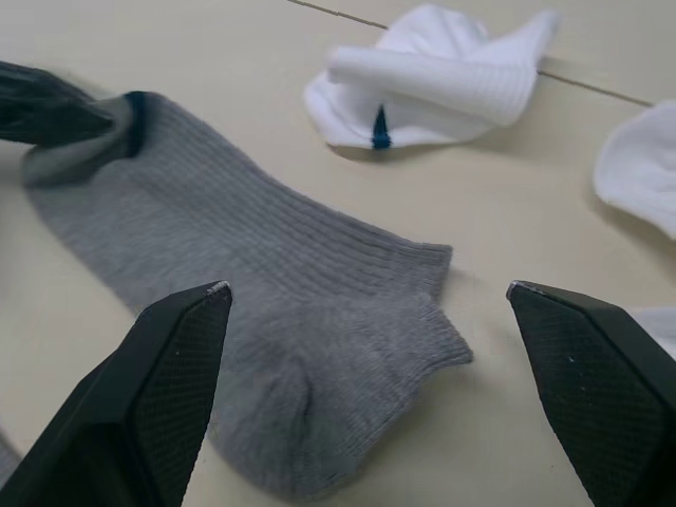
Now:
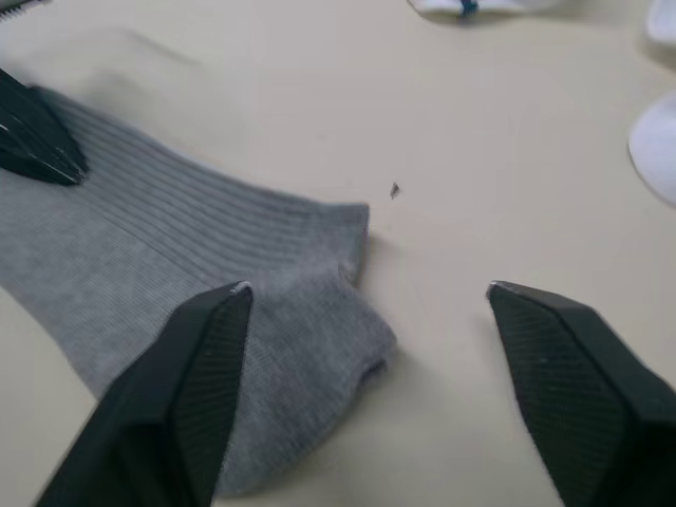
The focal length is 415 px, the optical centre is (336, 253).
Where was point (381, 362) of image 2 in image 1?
moved
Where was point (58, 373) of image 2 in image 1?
out of view
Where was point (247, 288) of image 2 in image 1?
on the gripper
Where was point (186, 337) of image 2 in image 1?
on the gripper
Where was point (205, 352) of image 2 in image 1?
on the gripper
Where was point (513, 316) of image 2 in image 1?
on the gripper
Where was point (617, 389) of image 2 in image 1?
on the gripper
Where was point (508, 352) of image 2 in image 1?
on the gripper
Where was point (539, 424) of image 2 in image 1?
on the gripper
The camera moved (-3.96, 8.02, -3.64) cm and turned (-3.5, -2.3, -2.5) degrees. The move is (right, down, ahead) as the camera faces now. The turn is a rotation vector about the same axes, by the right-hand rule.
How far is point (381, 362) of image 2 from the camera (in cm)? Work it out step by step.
Same point in image 1: it moved, so can't triangulate
Depth ≈ 11.1 cm
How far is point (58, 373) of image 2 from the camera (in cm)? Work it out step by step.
Same point in image 1: out of view, so can't triangulate
Depth ≈ 12.1 cm
